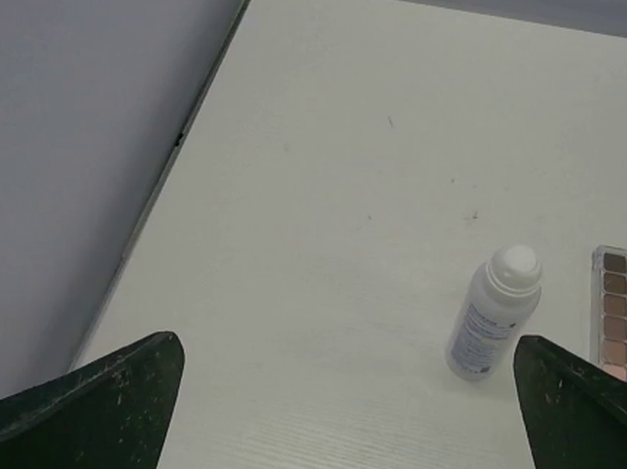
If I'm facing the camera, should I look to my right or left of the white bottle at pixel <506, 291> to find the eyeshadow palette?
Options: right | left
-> left
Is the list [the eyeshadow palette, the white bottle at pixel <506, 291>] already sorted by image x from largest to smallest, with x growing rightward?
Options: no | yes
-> yes
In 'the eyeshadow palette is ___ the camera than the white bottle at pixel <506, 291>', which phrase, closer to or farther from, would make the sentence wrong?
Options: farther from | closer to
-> closer to
